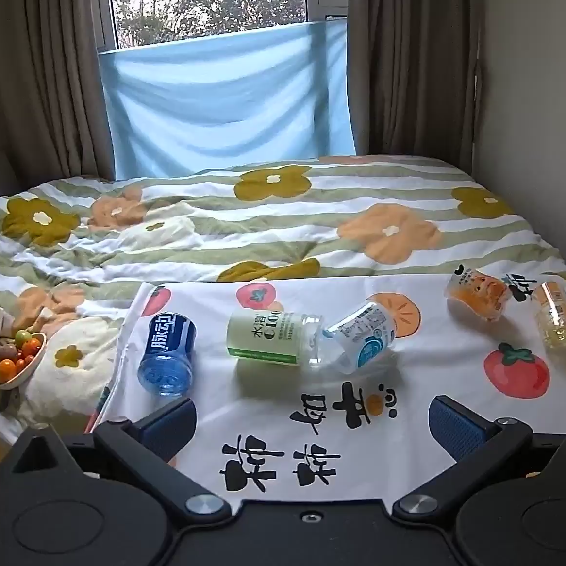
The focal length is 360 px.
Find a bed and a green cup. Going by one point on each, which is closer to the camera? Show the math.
Bed: at (223, 214), depth ~ 106.0 cm
Green cup: at (269, 338), depth ~ 39.7 cm
Compare the depths: 39.7 < 106.0
Answer: green cup
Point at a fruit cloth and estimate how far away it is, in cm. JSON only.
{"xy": [417, 442], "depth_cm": 35.2}
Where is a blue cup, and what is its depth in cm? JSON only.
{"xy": [168, 355], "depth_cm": 37.8}
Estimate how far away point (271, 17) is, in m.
1.13
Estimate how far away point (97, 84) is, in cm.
109.9
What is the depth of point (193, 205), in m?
1.10
